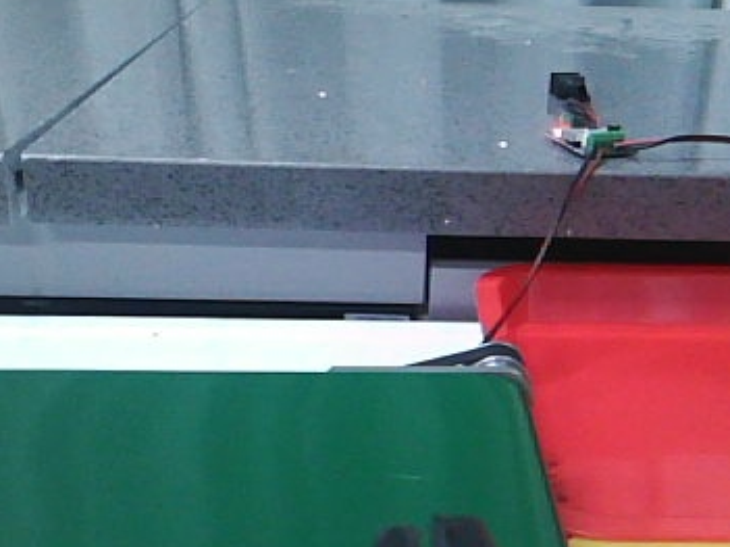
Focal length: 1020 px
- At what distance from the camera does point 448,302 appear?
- About 60.5 cm.
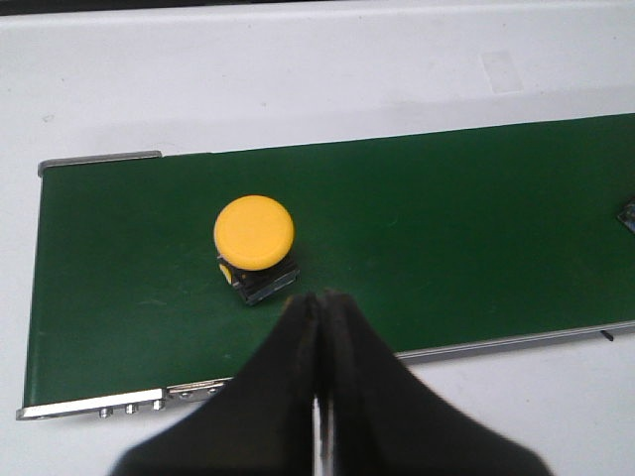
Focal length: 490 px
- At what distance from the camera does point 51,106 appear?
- About 41.6 cm.
